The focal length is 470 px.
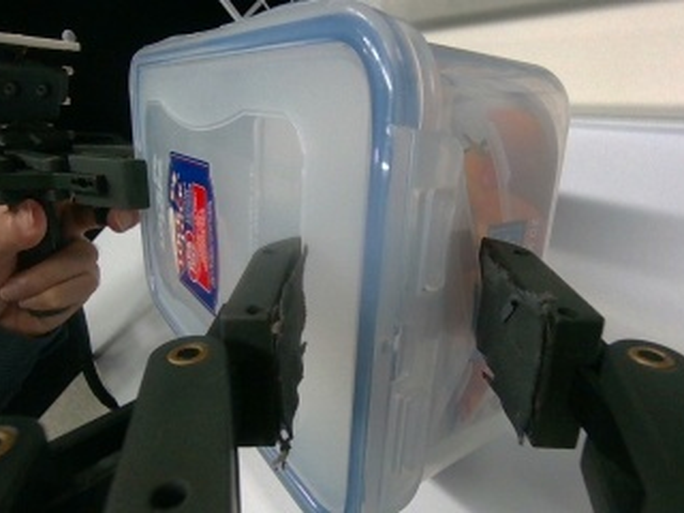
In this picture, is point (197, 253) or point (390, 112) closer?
point (390, 112)

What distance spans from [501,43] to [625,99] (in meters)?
0.110

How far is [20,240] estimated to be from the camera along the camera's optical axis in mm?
229

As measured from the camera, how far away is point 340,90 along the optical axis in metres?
0.087

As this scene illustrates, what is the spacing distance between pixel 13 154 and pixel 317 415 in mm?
214

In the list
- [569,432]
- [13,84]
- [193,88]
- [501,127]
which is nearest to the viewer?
[569,432]

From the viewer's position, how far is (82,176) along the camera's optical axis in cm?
21.2

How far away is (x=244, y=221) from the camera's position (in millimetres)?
157

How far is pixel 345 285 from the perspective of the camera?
0.307 ft

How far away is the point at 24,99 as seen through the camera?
0.255m

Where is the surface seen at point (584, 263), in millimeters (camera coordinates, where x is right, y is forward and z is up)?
(107, 203, -3)

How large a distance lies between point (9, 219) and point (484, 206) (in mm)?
230

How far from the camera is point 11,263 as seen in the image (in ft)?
0.820

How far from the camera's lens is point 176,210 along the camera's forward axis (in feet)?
0.690

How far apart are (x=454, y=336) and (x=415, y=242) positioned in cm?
3.1

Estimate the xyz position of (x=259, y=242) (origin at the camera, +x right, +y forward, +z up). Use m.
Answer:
(-0.025, 0.144, 0.004)

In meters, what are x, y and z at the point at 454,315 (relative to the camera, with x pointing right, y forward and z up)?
(0.025, 0.102, -0.013)

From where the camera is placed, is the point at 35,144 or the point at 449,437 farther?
the point at 35,144

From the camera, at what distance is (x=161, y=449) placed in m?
0.050

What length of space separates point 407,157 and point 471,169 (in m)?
0.025

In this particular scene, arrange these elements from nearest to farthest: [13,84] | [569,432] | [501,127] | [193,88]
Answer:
[569,432], [501,127], [193,88], [13,84]

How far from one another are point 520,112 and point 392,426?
0.263 ft
